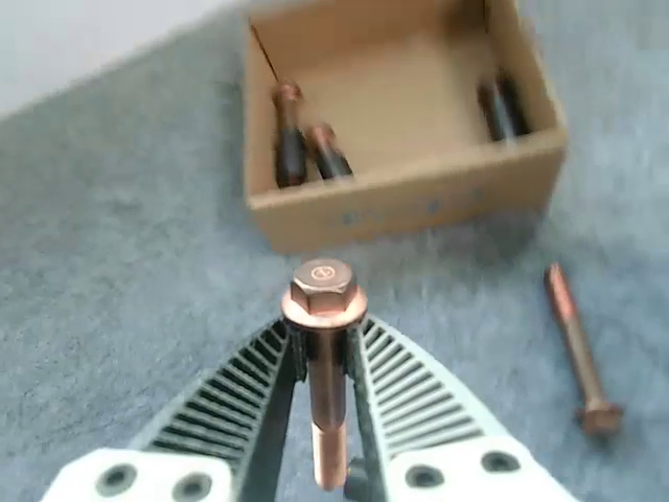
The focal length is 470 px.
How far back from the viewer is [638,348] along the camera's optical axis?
206mm

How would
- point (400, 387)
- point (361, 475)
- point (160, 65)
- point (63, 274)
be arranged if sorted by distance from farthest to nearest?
point (160, 65) > point (63, 274) > point (361, 475) > point (400, 387)

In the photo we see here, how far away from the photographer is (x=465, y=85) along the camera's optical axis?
0.293 m

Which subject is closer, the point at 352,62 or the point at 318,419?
the point at 318,419

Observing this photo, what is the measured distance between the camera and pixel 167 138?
1.138 ft

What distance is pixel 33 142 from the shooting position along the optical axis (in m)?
0.388

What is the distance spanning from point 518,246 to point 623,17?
16.5 centimetres

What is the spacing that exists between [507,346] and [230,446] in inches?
6.62

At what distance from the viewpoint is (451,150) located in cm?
27.5

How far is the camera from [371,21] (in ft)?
1.017

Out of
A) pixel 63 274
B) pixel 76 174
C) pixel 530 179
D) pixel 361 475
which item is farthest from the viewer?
pixel 76 174

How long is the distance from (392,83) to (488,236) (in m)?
0.128

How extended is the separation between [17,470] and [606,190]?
34.7cm

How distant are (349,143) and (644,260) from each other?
6.74 inches

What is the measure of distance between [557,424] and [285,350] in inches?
5.77

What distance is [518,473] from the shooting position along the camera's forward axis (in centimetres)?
7.3

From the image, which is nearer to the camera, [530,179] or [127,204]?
[530,179]

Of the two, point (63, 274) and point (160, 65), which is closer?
point (63, 274)

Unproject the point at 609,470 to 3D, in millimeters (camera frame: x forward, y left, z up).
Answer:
(189, -111, -88)

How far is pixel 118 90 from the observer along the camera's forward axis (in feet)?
1.273

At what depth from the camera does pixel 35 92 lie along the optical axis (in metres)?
0.406

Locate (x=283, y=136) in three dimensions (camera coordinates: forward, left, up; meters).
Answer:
(0.294, 0.031, 0.072)

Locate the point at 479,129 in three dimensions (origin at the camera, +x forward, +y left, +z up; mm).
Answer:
(276, -85, 71)
